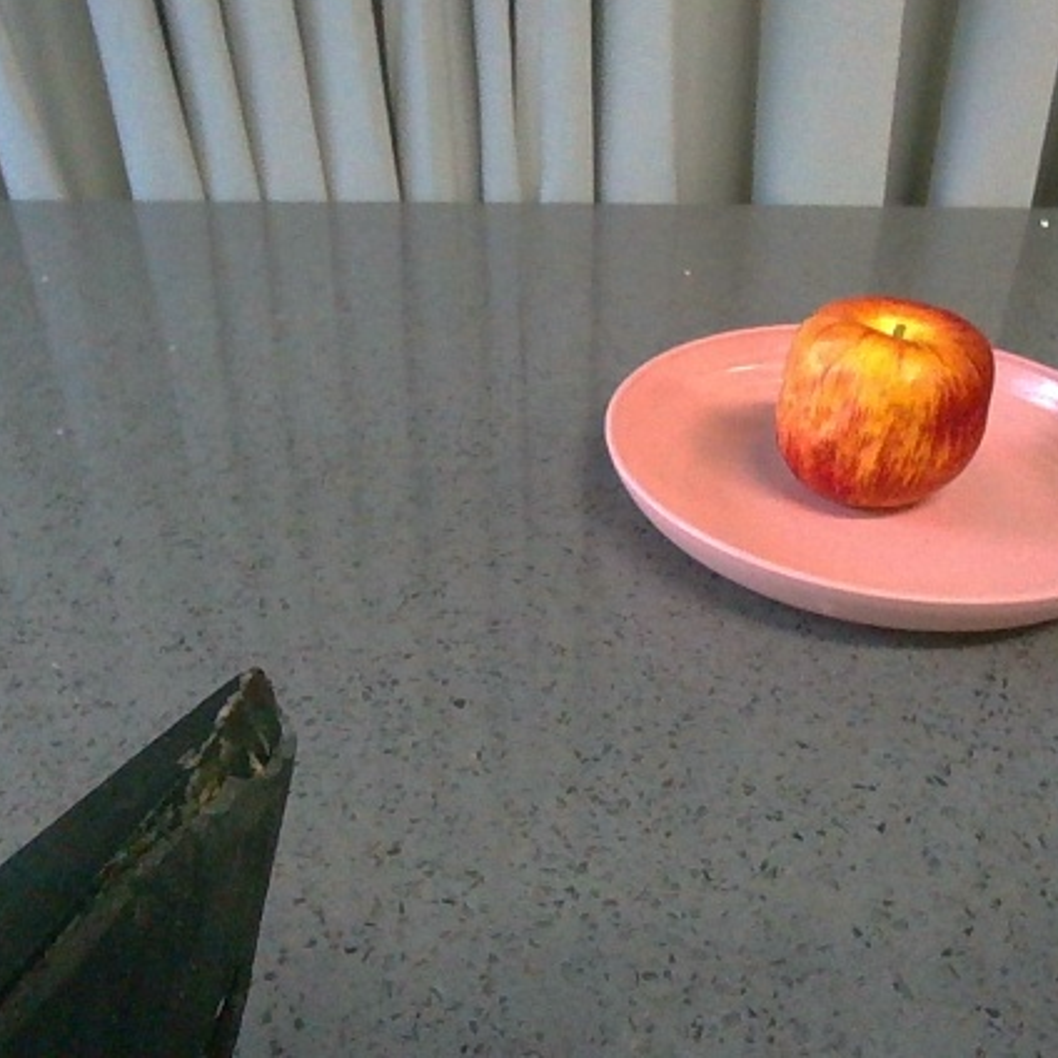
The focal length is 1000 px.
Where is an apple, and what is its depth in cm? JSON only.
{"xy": [884, 402], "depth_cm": 30.6}
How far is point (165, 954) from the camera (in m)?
0.08
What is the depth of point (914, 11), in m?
0.67
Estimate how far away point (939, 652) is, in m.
0.28
